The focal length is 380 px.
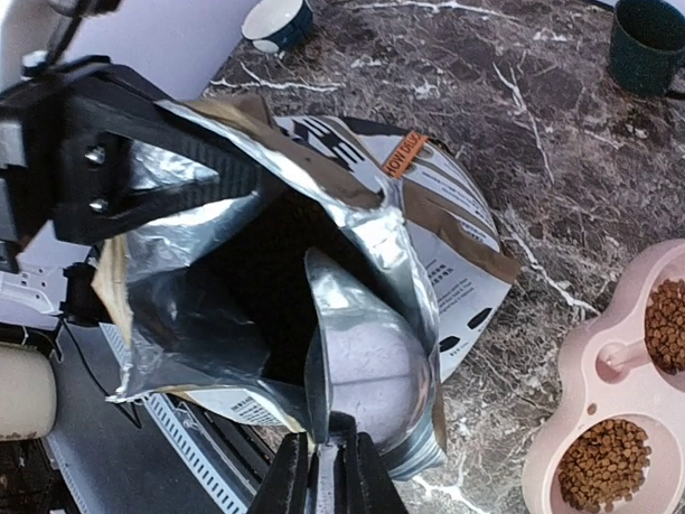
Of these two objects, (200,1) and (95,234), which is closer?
(95,234)

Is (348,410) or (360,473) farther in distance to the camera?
(348,410)

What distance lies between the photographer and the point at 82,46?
0.45m

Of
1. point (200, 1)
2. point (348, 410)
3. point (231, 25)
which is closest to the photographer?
point (348, 410)

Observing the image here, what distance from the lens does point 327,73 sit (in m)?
0.51

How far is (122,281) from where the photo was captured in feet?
0.47

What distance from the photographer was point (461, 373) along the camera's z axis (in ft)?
1.14

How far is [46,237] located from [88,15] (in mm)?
650

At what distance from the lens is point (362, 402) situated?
96mm

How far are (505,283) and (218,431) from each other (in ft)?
1.33

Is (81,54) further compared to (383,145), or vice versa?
(81,54)

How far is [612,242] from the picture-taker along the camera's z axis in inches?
12.31

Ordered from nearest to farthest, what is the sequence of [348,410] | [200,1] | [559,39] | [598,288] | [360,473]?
1. [360,473]
2. [348,410]
3. [598,288]
4. [559,39]
5. [200,1]

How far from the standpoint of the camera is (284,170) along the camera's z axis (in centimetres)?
11.3

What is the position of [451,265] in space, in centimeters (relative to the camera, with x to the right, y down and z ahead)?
(5.7, 0.5, 19.4)

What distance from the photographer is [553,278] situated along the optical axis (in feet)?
1.09

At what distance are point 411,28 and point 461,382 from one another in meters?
0.46

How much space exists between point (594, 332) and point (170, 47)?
2.438ft

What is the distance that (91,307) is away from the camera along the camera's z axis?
45.7 cm

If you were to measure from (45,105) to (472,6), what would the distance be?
535mm

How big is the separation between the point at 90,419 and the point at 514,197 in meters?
0.77

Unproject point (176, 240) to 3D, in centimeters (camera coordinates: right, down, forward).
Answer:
(-7.4, -0.7, 16.0)

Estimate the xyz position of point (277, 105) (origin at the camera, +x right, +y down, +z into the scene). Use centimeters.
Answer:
(-9.6, -22.4, 53.3)
